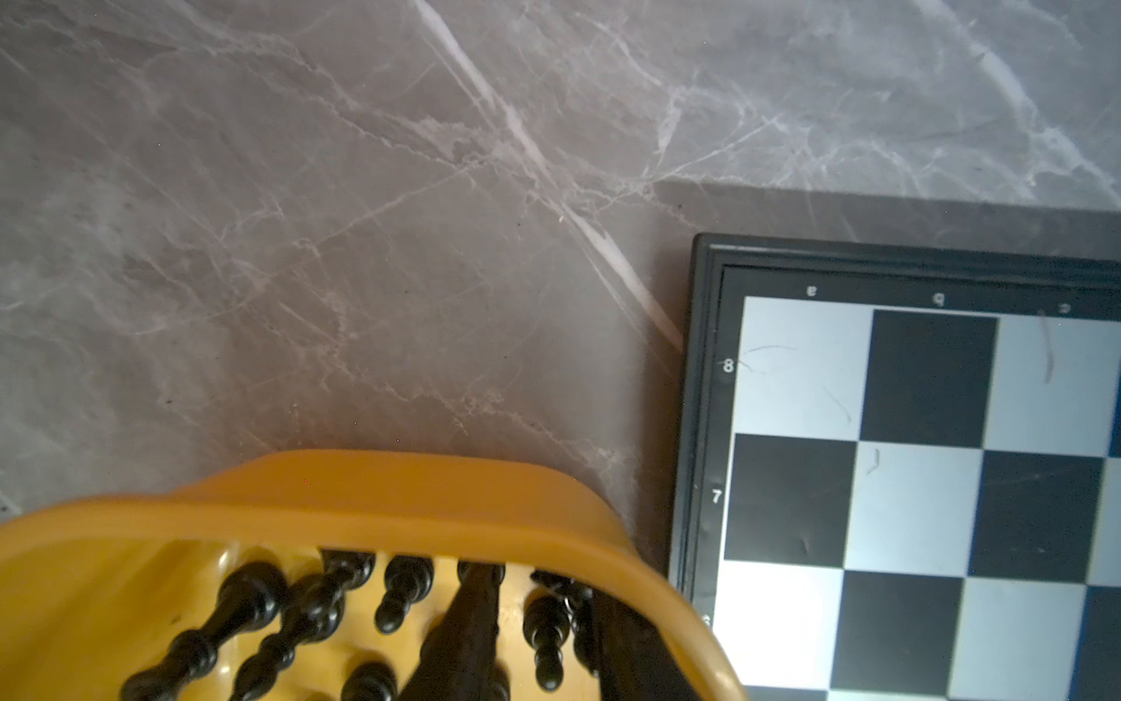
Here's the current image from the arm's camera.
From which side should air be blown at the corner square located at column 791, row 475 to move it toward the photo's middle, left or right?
Right.

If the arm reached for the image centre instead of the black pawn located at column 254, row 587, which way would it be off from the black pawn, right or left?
Right.

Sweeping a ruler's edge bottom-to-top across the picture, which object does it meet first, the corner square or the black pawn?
The black pawn.

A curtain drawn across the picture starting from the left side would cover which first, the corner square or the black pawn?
The black pawn.

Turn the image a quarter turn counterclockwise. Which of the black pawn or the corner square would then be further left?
The corner square.

